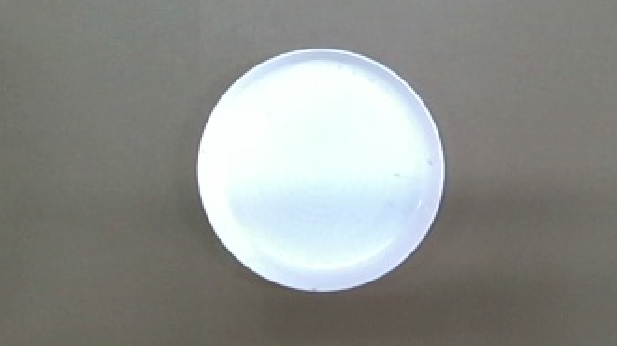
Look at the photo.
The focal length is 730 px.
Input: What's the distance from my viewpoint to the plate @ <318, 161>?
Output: Approx. 562 millimetres
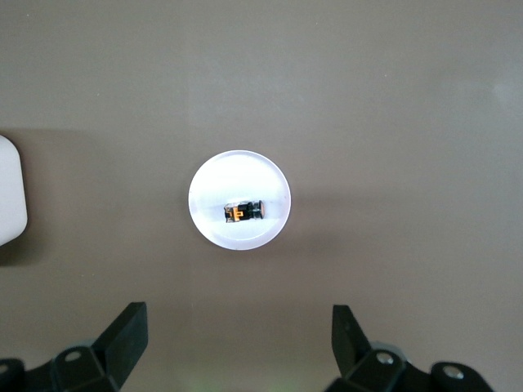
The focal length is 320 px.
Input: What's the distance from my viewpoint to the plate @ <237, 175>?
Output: Approx. 586 millimetres
